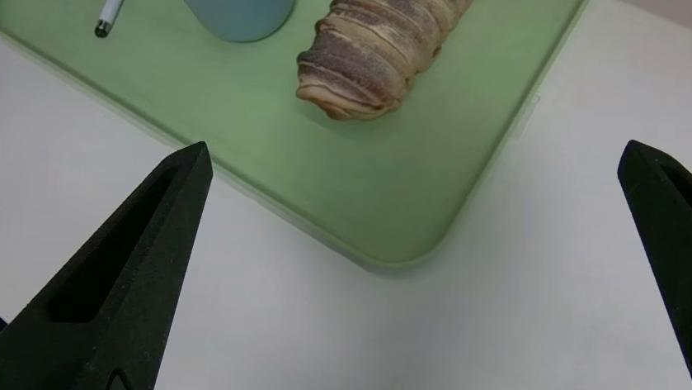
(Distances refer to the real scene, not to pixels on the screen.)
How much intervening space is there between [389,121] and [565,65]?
11.1 centimetres

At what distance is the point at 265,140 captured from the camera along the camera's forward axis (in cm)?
33.2

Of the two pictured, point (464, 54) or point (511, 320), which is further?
point (464, 54)

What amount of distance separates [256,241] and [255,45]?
13.2 centimetres

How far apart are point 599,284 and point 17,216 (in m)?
0.353

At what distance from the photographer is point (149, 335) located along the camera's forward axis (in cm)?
8.9

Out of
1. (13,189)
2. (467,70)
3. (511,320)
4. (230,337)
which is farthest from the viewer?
(13,189)

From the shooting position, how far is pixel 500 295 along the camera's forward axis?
284 mm

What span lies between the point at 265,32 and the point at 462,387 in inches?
9.62

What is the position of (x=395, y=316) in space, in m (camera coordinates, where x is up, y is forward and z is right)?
(-0.066, 0.290, 0.027)

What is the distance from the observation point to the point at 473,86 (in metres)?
0.319

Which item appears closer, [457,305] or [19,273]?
[457,305]

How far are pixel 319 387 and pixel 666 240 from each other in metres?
0.222

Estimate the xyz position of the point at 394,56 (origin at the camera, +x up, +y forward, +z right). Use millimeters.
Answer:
(76, 293, 27)

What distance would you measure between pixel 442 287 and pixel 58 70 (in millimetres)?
296

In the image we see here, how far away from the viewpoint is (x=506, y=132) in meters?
0.304

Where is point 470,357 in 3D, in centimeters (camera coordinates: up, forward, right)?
(-8.4, 27.8, 6.5)

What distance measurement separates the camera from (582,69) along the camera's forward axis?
313 mm

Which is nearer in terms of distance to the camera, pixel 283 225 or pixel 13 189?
pixel 283 225

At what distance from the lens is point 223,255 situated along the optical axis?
1.042 feet

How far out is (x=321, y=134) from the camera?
32.7 cm

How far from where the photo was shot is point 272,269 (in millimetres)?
310

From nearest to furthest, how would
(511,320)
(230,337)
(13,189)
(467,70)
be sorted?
(511,320), (230,337), (467,70), (13,189)
